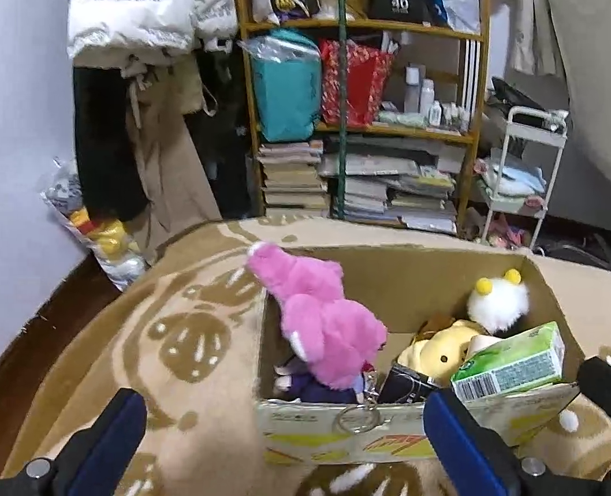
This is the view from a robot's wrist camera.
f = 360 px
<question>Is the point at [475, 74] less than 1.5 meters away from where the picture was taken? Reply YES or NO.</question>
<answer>YES.</answer>
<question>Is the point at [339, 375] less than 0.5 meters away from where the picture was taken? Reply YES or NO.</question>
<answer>YES.</answer>
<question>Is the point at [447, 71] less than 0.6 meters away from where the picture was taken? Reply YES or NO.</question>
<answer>NO.</answer>
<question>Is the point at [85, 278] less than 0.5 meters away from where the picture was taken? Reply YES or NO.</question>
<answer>NO.</answer>
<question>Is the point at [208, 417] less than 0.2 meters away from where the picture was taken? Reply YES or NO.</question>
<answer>NO.</answer>
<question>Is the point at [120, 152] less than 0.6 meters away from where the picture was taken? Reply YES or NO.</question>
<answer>NO.</answer>
